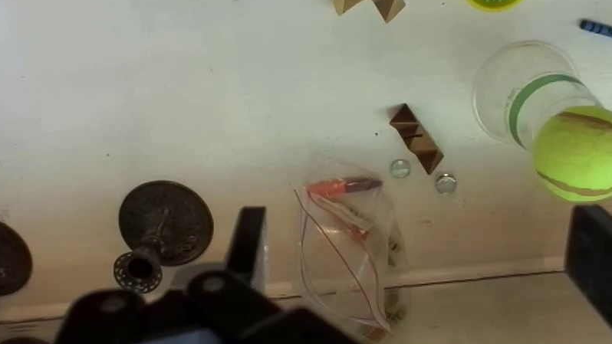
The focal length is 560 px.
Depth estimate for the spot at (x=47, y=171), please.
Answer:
0.545 meters
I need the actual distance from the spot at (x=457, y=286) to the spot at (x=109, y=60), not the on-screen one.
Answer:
0.400 meters
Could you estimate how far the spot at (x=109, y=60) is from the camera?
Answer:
0.499 meters
